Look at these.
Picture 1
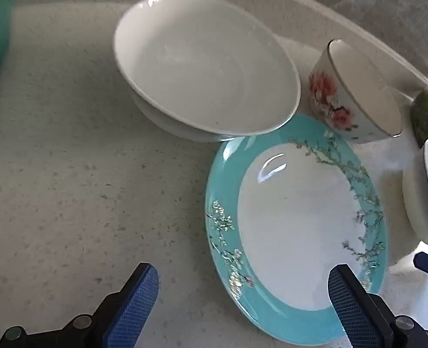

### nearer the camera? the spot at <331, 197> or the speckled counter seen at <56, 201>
The speckled counter seen at <56, 201>.

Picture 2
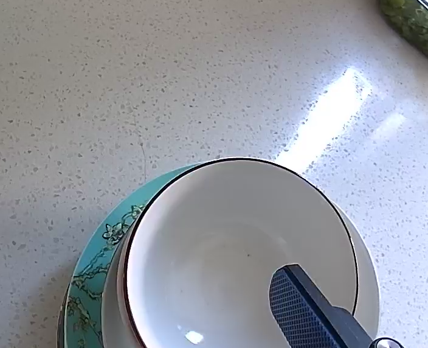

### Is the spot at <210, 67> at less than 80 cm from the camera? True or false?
True.

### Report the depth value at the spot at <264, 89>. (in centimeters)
34.0 cm.

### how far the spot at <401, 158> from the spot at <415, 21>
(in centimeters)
21.9 cm.

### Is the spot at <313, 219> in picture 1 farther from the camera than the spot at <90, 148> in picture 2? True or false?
False.

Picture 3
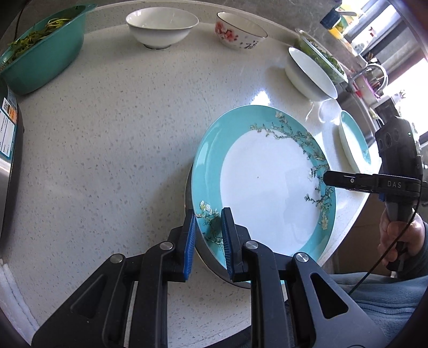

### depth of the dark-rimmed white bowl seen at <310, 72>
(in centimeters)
31.9 cm.

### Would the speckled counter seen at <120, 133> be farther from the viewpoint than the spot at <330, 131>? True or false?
False.

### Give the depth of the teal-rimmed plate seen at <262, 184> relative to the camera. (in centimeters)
16.1 cm.

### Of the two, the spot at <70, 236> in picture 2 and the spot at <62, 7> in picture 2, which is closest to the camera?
The spot at <70, 236> in picture 2.

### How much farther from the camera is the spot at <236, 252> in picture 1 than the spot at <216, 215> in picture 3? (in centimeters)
3.7 cm.

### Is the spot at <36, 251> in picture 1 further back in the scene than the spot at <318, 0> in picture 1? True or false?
False.

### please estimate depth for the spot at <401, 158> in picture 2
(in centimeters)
35.5 cm.

